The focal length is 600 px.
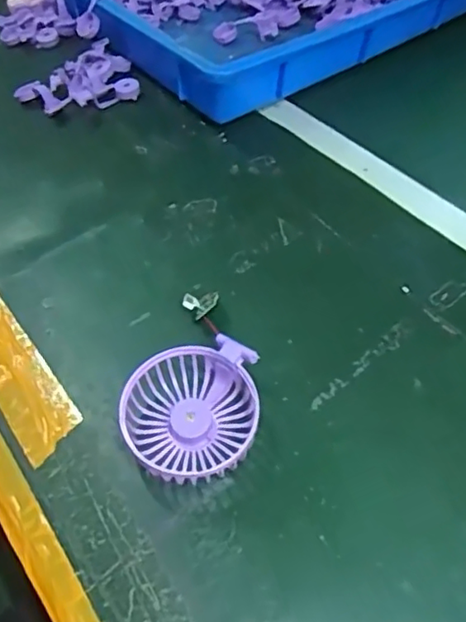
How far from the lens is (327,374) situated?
0.45 metres

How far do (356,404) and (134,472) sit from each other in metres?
0.16

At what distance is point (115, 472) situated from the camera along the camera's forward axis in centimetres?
41.0

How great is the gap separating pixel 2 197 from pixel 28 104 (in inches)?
5.92

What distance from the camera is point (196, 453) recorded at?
0.42 m

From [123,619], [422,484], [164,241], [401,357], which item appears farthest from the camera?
[164,241]

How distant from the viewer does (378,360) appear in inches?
17.83

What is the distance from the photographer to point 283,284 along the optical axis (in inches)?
19.51

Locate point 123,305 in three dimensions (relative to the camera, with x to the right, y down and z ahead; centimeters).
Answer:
(-8.9, -0.5, 48.4)

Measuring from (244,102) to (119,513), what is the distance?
16.09 inches

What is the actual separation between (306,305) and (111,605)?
0.25 meters

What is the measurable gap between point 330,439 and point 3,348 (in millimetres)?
255

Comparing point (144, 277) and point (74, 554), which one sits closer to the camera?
point (74, 554)

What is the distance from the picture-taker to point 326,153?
0.59 m

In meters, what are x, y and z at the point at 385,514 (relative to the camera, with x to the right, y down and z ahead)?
(0.092, 0.122, 0.392)

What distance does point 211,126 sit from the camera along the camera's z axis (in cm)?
61.1

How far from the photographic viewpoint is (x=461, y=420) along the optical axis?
1.409 ft

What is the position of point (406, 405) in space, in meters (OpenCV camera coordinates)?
(0.118, 0.063, 0.436)

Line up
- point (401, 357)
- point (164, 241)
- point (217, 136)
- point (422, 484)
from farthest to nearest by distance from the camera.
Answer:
point (217, 136) > point (164, 241) > point (401, 357) > point (422, 484)

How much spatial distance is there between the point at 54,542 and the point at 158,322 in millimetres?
173

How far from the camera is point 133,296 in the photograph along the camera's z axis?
1.603 ft

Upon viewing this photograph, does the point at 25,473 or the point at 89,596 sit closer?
the point at 89,596
